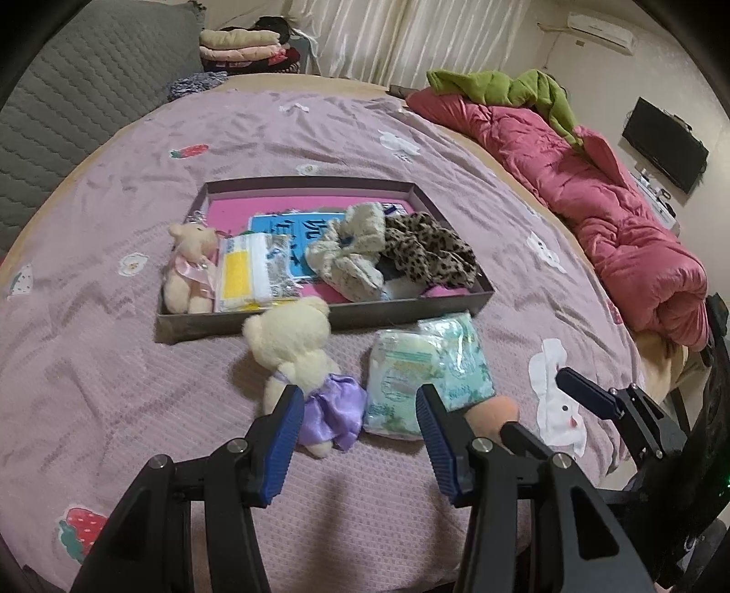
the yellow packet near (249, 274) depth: 22.5 cm.
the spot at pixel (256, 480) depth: 6.6 cm.
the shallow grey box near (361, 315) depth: 22.4 cm.
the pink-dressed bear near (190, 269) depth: 18.6 cm.
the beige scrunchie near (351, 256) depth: 22.4 cm.
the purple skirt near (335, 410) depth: 16.9 cm.
